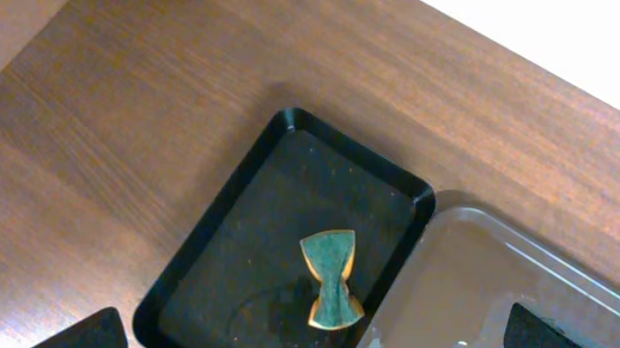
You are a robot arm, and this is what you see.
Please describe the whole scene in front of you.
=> I'm looking down at a brown wood-grain surface with a shallow black tray on it. A green, bow-shaped item with yellow-orange edges lies in the tray, and a greyish, shiny container or lid sits beside the tray on the right. Dark tips, probably my gripper's fingers, show at the lower left and lower right edges.
depth of the green bow-shaped sponge seen at column 329, row 278
=> 36.8 cm.
From where this photo was taken, how far away is point column 163, row 287?
=> 37.9 cm.
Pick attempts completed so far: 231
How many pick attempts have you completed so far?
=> 231 pick attempts
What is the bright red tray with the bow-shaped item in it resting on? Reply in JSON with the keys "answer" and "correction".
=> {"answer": "a brown wood-grain surface", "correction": "the tray is black, not bright red"}
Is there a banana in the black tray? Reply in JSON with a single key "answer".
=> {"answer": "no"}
